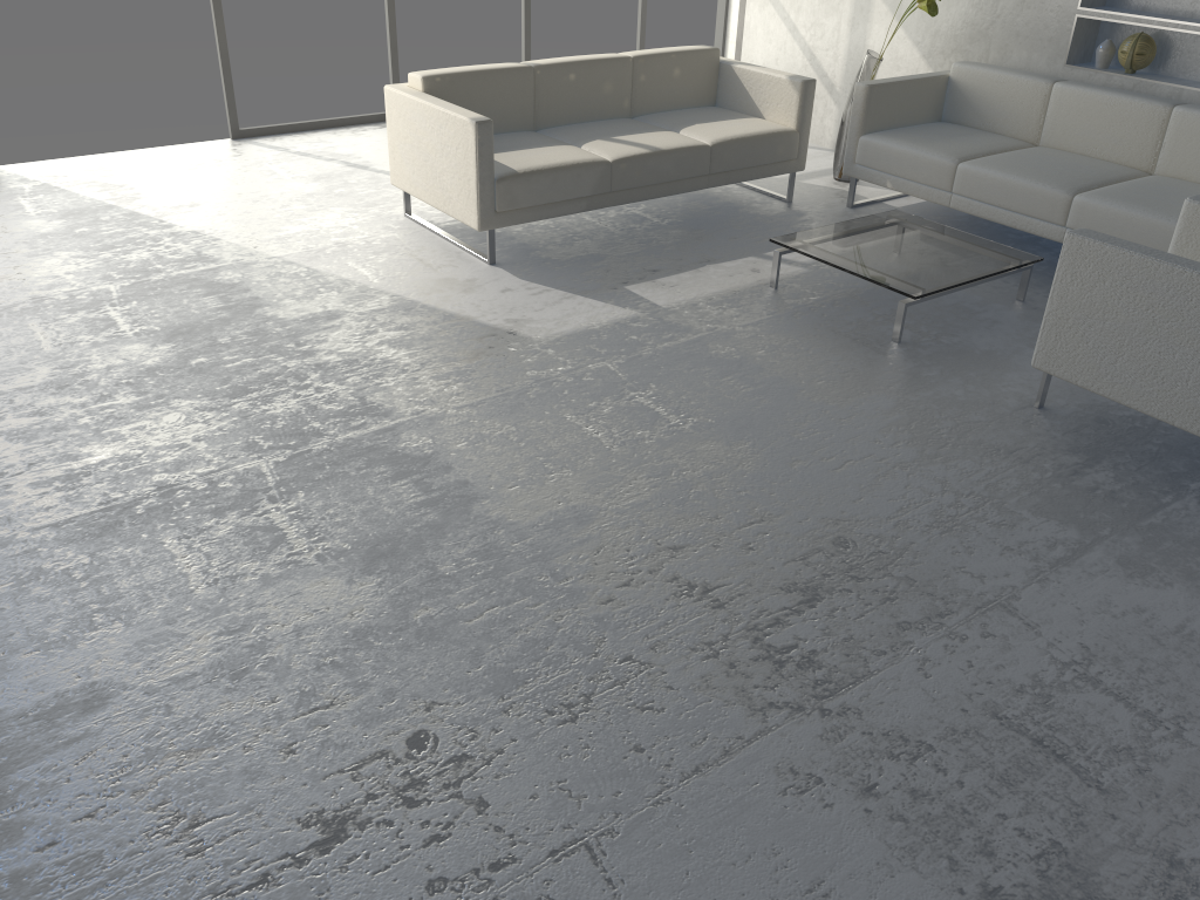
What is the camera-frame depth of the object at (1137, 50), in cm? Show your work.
Edges: (1135, 33), (1135, 72)
Actual size across the line of sight ≈ 18.0 cm
Size in the image = 72 − 33 = 39 px
Focal length ≈ 1040 px
Depth = focal length × actual size ÷ size in the image = 1040 × 18.0 ÷ 39 = 480.0 cm
